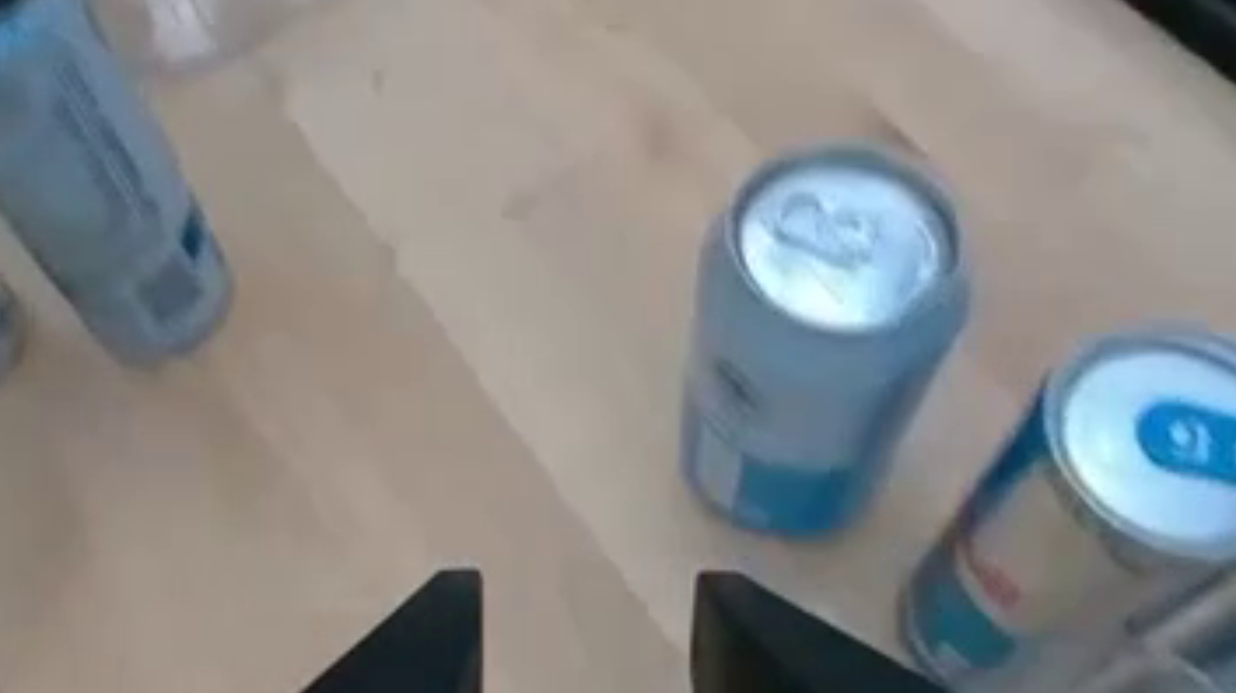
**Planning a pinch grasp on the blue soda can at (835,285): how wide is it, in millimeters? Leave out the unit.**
62

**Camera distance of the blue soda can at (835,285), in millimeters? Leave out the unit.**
259

